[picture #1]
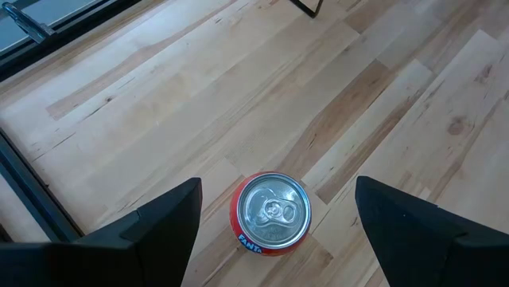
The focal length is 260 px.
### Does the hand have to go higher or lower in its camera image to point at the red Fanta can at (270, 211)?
Down.

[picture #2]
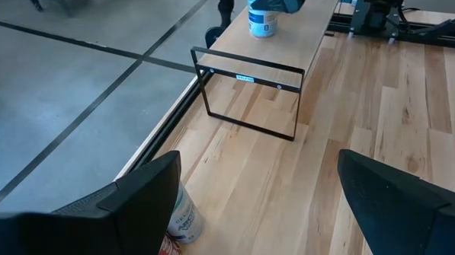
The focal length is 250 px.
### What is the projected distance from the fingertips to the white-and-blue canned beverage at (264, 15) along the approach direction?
39.5 cm.

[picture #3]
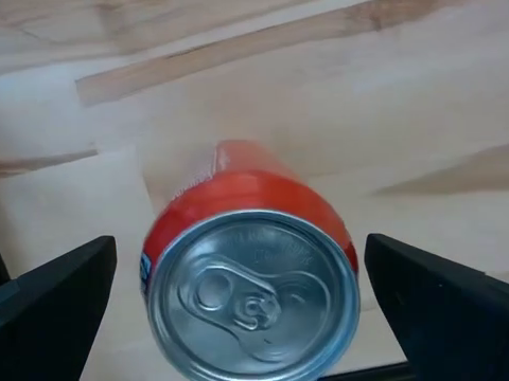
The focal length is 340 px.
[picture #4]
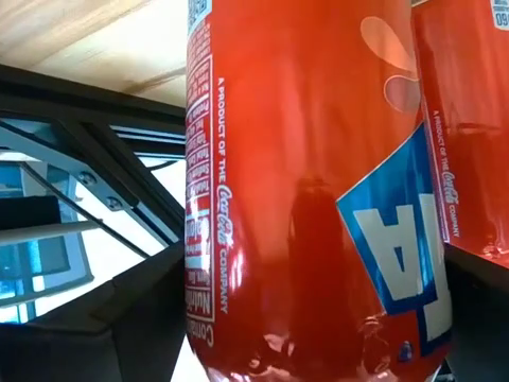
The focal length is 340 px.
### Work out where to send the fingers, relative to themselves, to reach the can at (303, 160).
Left 0.4 cm; up 3.8 cm; back 2.9 cm.

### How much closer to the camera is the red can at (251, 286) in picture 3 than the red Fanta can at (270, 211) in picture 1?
9.7 cm.

